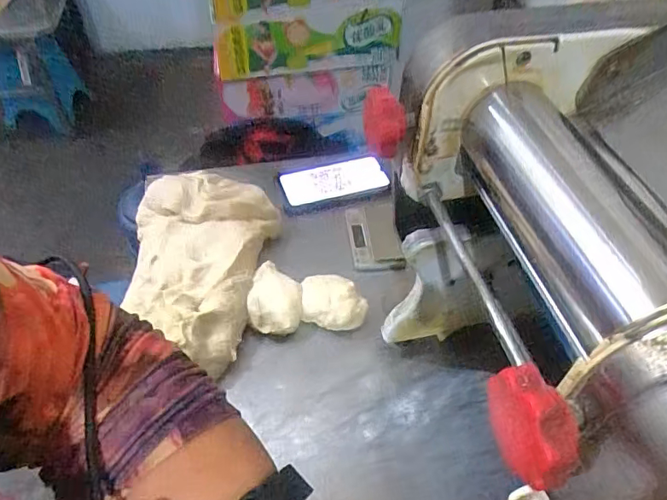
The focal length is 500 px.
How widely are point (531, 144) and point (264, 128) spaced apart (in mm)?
787

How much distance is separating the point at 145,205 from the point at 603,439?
61.7 centimetres

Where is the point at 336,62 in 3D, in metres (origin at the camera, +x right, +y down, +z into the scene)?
(0.006, -0.396, 1.062)

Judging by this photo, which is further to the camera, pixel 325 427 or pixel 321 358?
pixel 321 358

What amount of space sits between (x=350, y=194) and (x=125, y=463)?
540 millimetres

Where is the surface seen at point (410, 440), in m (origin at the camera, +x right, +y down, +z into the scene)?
(0.078, 0.192, 0.506)

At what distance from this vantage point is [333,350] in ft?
1.882

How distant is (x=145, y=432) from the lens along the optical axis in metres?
0.263

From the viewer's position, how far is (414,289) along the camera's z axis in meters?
0.500

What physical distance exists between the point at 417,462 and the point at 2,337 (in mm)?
391

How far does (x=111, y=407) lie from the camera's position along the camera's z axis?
10.48 inches

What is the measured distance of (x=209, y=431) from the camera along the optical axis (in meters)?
0.276

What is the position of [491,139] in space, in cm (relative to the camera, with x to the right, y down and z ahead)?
(11.2, -7.8, 35.4)

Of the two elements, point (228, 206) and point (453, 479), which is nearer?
point (453, 479)

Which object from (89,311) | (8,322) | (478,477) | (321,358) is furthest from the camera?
(321,358)

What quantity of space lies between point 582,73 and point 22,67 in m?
2.037

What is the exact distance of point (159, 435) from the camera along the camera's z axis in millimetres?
263

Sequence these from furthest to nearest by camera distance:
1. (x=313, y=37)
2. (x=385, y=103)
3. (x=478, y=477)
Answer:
(x=385, y=103) > (x=313, y=37) > (x=478, y=477)

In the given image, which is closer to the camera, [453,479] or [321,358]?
[453,479]

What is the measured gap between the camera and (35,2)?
1865mm

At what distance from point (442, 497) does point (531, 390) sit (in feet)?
1.108

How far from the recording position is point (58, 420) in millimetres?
256

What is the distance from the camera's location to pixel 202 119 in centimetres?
114.8
